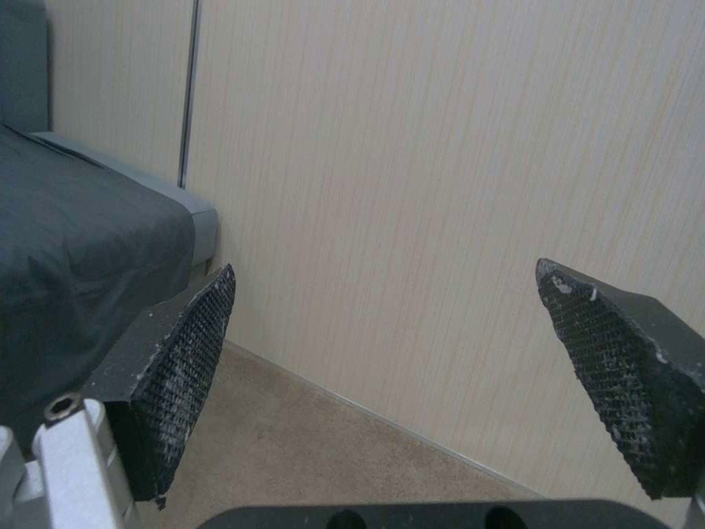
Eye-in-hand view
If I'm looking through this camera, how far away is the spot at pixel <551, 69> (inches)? 27.0 inches.
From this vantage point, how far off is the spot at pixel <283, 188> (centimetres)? 87.4 centimetres.
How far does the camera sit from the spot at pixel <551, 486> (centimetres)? 84.3 centimetres.
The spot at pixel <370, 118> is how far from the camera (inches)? 31.1 inches.
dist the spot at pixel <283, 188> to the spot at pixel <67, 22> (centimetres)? 69.1 centimetres.
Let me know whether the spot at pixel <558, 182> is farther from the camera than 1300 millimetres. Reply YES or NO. NO.
